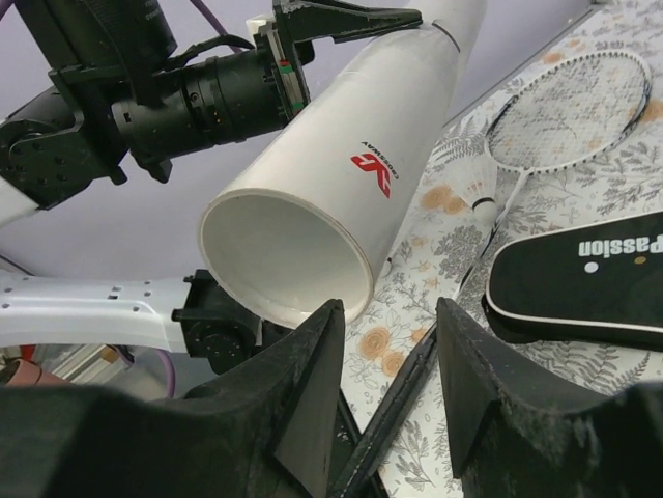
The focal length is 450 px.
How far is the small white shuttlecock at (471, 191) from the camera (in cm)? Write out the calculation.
Real size ≈ 5.5 cm
Opposite edges: (454, 192), (496, 191)
Apparent size = √((496 - 454)² + (192 - 191)²) = 42 px
Depth = focal length · real size / apparent size = 450 · 5.5 / 42 = 58.9 cm
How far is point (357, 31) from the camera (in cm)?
26.8
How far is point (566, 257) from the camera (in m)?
0.408
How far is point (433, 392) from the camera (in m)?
0.410
